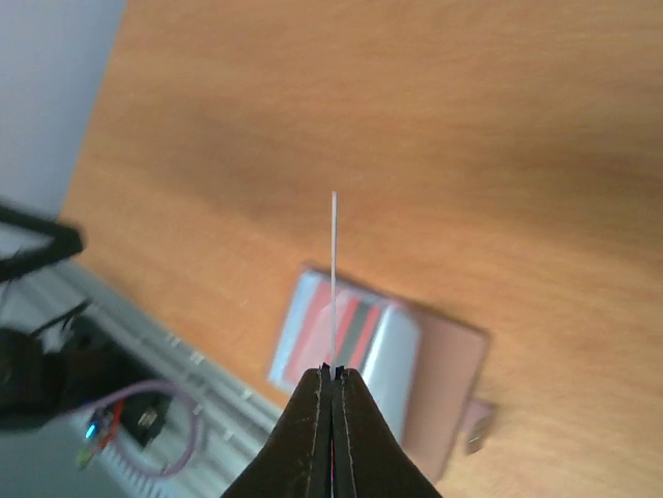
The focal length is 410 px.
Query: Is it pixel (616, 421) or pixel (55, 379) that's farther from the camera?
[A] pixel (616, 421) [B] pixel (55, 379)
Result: [B]
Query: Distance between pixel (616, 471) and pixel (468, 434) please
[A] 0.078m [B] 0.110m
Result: [A]
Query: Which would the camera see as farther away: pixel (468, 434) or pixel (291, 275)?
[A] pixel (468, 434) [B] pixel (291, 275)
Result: [B]
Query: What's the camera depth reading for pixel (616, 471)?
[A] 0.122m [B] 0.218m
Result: [B]
